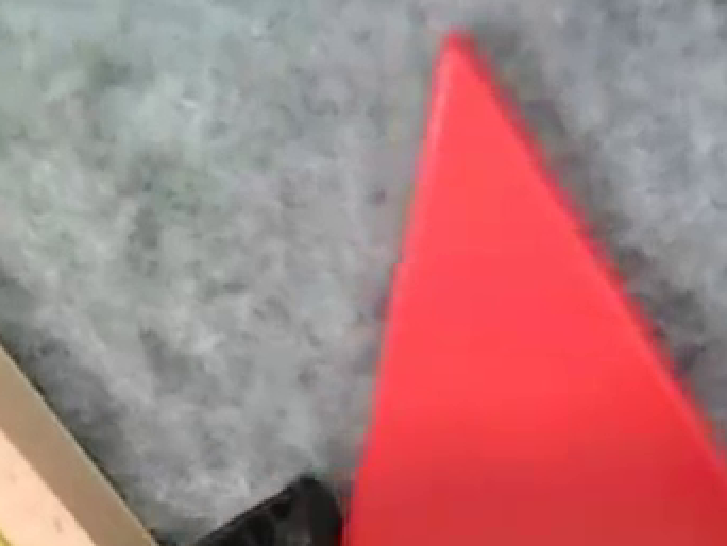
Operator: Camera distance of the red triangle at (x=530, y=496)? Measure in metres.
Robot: 0.100 m
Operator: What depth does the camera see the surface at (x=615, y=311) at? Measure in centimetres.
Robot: 9.0 cm
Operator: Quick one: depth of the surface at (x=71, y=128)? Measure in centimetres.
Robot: 9.6 cm
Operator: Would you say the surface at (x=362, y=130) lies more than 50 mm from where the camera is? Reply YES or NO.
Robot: YES
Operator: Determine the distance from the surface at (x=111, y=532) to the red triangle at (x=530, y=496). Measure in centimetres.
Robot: 4.8 cm
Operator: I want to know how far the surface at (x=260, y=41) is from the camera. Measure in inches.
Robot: 3.6 in
